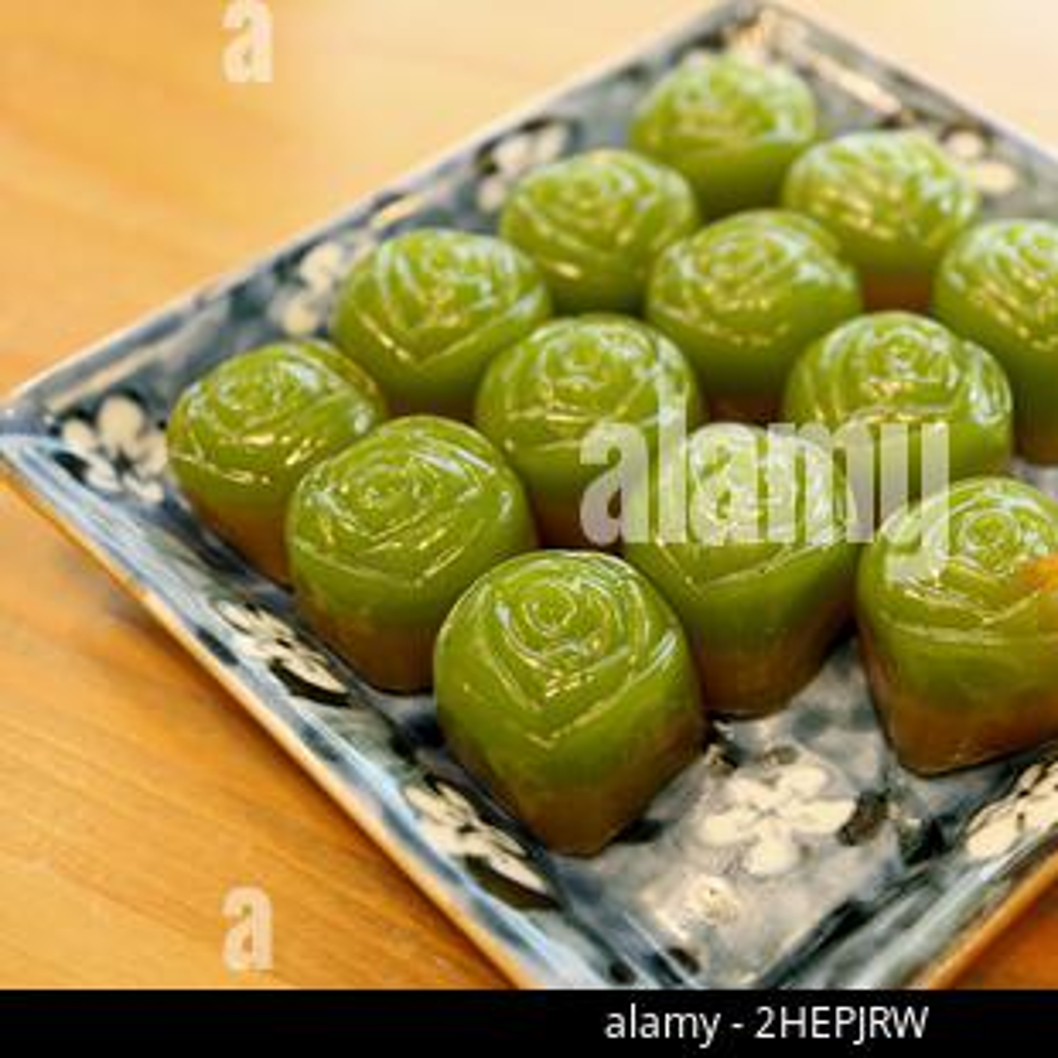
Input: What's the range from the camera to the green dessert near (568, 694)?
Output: 367mm, roughly.
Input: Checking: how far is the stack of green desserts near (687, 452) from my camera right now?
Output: It's roughly 395mm from the lens.
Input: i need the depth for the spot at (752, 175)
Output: It's 458mm away.
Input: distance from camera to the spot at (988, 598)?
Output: Looks like 375mm.
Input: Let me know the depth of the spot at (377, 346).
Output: 420mm from the camera.
